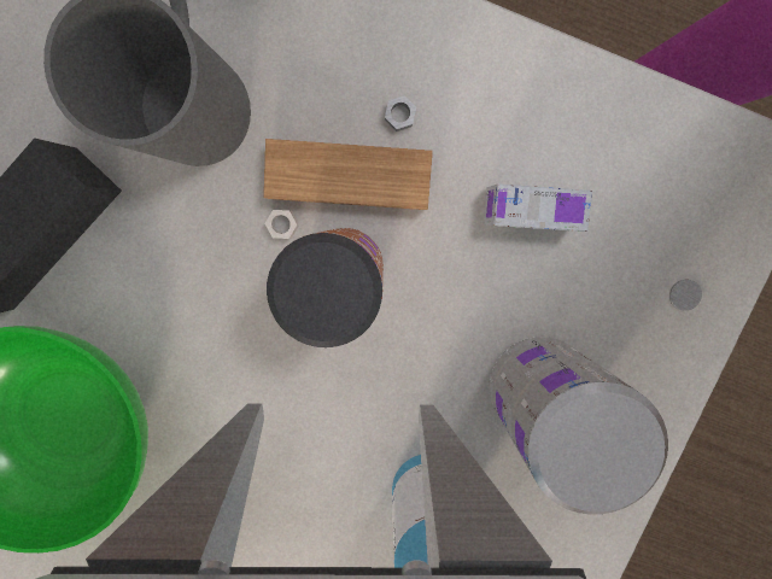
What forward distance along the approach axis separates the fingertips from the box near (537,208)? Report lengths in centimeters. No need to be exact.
~20 centimeters.

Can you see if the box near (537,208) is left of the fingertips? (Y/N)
N.

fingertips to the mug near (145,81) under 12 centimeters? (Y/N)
N.

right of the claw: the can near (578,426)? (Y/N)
Y.

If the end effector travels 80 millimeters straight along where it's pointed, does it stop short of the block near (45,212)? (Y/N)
Y.

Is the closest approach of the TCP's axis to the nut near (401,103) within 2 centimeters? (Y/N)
N.

